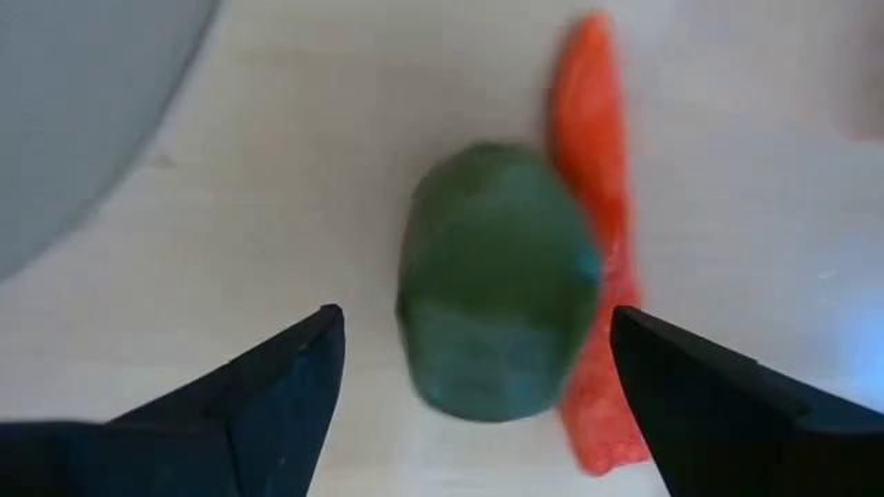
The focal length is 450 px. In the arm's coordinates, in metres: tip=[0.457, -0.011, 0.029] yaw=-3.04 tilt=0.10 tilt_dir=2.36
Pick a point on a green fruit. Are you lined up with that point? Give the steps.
Green fruit: pixel (502, 268)
Where the gripper would land: (484, 324)
Error right in the picture ≈ 0.001 m
Error up in the picture ≈ 0.021 m
Picture right, in the arm's axes = (cos(yaw), sin(yaw)) = (cos(-3.04), sin(-3.04)) = (-0.995, -0.101)
Picture up, in the arm's axes = (-sin(yaw), cos(yaw)) = (0.101, -0.995)
Move = error right × picture right + error up × picture up = 0.001 × (-0.995, -0.101) + 0.021 × (0.101, -0.995) = (0.001, -0.021) m
Goal = tip + move = (0.457, -0.011) + (0.001, -0.021) = (0.458, -0.032) m
Distance to move = √(0.001² + (-0.021)²) = 0.021 m
Lined up (within 0.02 m)? 0.021 ≥ 0.02, so no
